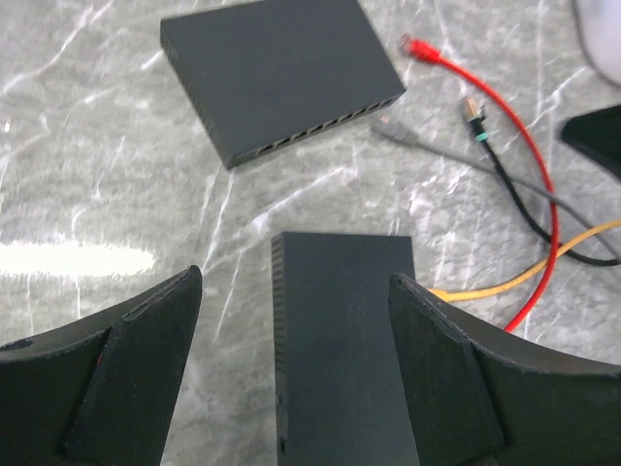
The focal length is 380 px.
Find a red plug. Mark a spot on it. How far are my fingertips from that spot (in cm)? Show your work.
Where the fingertips would meet: pixel (293, 280), depth ≈ 14.9 cm
Red plug: pixel (414, 48), depth ≈ 33.5 cm
Ahead = object depth − fingertip depth = 33.5 − 14.9 = 18.6 cm
Right of the fingertips ≈ 10.0 cm
Down from the fingertips ≈ -18.4 cm
Total distance = √(ahead² + right² + down²) = √(18.6² + 10.0² + (-18.4)²) = 28.0 cm
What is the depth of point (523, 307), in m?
0.330
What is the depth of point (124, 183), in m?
0.233
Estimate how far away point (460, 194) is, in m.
0.336
